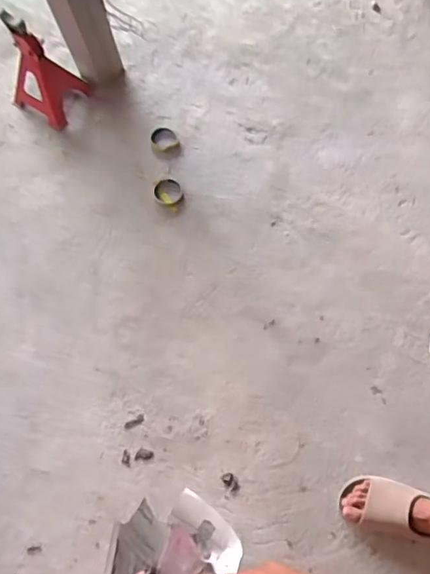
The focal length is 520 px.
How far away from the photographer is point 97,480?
4.184 feet

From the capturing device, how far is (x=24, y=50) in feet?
4.85

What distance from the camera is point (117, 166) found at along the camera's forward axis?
1572mm

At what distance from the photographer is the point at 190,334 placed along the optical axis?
1.38 meters

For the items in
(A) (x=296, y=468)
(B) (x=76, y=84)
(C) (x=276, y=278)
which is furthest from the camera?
(B) (x=76, y=84)

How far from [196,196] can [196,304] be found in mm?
328

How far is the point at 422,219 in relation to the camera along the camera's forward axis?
59.04 inches

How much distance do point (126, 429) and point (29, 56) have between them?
3.473 feet

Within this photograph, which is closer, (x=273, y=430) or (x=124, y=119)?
(x=273, y=430)

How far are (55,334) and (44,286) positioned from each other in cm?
14.3

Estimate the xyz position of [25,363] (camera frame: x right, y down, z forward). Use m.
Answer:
(-0.505, 0.205, 1.395)

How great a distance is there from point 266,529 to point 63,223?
3.237 feet

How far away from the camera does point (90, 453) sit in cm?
129.8

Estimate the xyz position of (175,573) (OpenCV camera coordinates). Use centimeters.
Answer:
(-4.0, 28.4, 50.8)

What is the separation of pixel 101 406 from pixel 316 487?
0.58 metres

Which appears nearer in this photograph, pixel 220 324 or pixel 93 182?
pixel 220 324

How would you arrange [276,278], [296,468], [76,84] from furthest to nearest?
[76,84] > [276,278] > [296,468]

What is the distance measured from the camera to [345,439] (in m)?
1.29

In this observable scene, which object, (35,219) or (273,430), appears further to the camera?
(35,219)

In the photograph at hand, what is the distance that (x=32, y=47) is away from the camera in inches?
58.00

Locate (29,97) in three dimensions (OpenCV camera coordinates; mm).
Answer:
(-574, -584, 1662)

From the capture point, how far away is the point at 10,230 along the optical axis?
1.53m

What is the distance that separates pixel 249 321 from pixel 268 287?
0.355ft
